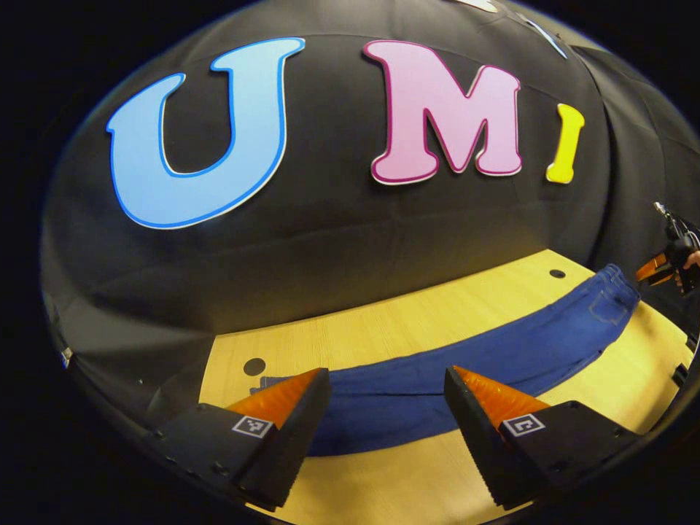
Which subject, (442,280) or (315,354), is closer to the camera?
(315,354)

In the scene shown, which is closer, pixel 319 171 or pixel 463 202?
pixel 319 171

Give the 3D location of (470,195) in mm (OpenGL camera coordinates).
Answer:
(225, 149, -384)

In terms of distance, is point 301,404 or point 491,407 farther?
point 301,404

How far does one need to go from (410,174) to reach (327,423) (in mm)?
475

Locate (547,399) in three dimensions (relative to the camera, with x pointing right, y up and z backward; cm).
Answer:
(31.0, -25.9, -21.0)

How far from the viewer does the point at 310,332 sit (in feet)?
1.659

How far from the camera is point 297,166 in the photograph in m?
0.295

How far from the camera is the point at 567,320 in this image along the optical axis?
33.0 centimetres

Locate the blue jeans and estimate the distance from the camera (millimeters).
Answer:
(475, 365), 331 millimeters

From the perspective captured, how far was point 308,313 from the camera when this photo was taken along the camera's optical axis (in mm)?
515

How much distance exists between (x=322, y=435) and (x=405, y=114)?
57.2 cm

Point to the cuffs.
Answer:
(276,382)

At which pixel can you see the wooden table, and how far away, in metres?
(431, 313), 0.480 metres

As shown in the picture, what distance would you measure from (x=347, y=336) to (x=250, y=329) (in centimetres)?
24.9

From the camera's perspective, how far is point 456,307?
481mm

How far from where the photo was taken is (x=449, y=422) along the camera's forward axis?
0.819 ft

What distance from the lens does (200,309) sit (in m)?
0.428

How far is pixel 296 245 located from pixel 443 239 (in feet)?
0.943

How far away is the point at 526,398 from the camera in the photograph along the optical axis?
0.073 meters
